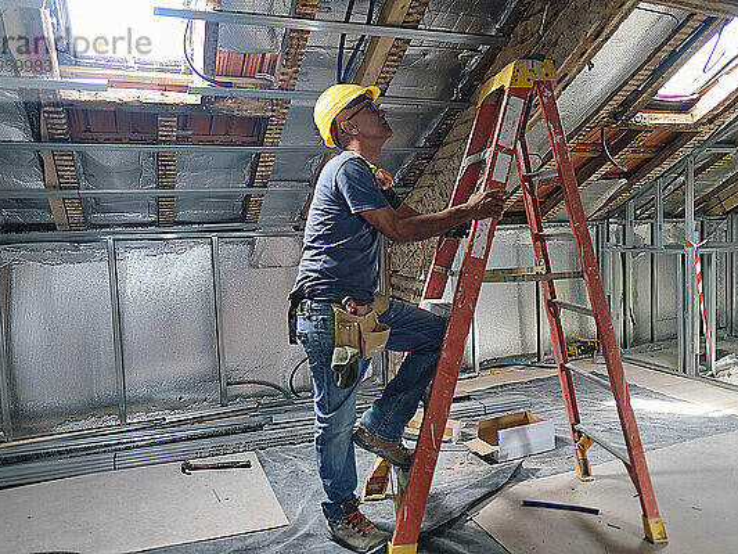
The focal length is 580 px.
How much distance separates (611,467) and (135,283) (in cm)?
302

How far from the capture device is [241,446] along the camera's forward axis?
3.20m

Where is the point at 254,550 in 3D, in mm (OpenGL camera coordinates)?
(-425, -1012, -2126)

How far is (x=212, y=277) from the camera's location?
3933 mm

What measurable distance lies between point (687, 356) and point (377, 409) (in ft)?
10.7

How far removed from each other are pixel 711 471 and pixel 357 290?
1.94 meters

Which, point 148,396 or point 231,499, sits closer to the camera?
point 231,499

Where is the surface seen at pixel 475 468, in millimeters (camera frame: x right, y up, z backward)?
(519, -934, -2806)

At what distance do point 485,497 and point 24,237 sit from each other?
117 inches

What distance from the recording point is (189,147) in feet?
10.1

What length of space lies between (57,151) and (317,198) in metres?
1.72

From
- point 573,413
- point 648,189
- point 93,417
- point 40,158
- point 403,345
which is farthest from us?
point 648,189

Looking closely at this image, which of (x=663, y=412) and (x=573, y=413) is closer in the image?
(x=573, y=413)

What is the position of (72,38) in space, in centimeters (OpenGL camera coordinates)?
(-134, 108, -260)

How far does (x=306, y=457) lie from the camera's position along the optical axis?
3051 millimetres

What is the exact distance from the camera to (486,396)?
397 cm

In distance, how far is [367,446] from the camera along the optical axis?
85.8 inches

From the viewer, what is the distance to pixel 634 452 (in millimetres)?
2074

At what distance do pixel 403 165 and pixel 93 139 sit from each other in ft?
6.03

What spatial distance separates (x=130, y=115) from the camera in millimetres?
2965

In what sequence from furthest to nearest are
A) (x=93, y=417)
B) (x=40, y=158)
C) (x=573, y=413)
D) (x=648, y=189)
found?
(x=648, y=189)
(x=93, y=417)
(x=40, y=158)
(x=573, y=413)

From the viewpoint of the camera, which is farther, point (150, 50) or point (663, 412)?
point (663, 412)

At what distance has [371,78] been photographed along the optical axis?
9.54ft
